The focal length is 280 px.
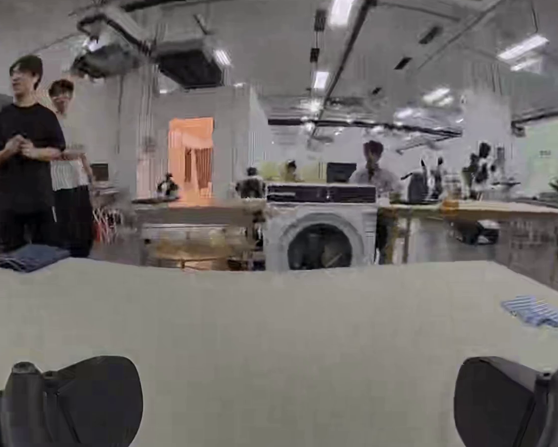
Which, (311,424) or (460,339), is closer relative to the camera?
(311,424)

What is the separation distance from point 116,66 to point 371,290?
664.5 centimetres

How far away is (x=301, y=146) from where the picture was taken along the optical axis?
8.55m

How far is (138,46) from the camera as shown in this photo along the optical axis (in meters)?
4.58

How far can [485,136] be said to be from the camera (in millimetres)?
5169

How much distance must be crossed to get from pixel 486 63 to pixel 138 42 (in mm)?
7960

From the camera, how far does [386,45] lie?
710.2cm

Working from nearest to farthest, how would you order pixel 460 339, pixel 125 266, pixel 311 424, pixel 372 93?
pixel 311 424
pixel 460 339
pixel 125 266
pixel 372 93

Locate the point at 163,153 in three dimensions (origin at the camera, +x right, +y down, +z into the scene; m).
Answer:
(-2.838, -1.708, 6.402)

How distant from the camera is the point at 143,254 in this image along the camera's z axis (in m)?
1.81

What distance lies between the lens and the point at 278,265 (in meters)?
1.51

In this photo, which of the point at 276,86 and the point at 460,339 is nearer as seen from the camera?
the point at 460,339

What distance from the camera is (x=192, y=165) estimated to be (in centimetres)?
677.2

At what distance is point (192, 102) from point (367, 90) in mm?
5559

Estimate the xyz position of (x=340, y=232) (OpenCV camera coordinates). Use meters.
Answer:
(0.333, 0.047, 1.485)

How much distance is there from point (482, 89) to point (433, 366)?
24.147 feet

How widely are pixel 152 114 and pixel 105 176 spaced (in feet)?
6.46

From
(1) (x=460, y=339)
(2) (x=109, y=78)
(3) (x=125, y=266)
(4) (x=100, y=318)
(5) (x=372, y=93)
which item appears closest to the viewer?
(1) (x=460, y=339)

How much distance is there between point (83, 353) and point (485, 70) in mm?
8065

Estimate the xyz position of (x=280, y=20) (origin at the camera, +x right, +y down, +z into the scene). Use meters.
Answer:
(-0.049, -5.380, 6.217)

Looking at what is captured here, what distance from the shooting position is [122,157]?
5.62m

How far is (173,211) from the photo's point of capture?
1.55 m

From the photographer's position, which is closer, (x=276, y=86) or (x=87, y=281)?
(x=87, y=281)
